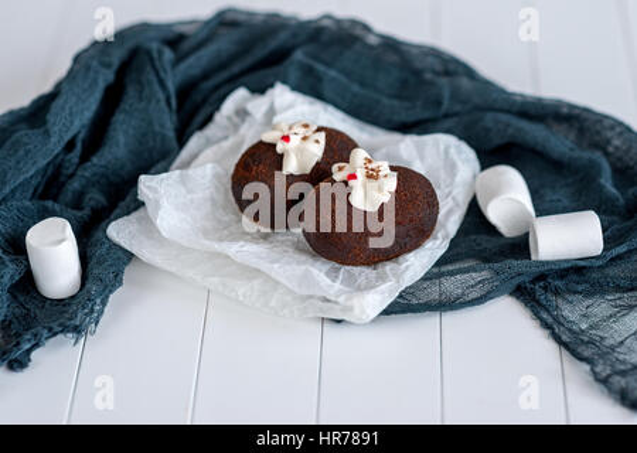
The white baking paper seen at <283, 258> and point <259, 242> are 2.3 cm apart.
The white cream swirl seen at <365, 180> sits 74.7 cm from the camera.
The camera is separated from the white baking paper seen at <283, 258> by 75.7 cm.
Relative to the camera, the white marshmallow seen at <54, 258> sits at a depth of 73.7 cm.
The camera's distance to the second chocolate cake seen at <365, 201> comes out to 74.3 cm.
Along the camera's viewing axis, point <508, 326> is 74.8 cm out.
